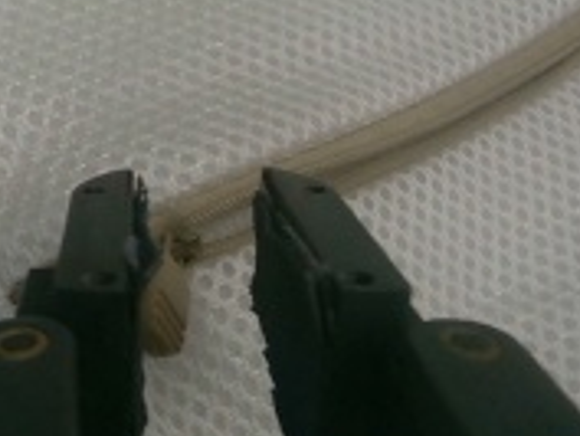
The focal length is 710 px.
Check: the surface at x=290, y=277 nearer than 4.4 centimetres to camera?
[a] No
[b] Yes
a
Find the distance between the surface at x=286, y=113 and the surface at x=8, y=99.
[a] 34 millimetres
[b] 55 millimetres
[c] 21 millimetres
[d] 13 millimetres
b
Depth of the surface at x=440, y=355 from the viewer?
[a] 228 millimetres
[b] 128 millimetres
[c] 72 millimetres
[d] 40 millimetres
c
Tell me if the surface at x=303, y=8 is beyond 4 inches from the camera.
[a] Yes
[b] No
a
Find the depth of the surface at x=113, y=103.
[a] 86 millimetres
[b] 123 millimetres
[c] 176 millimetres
b
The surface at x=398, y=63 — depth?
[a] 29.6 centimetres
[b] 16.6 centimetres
b
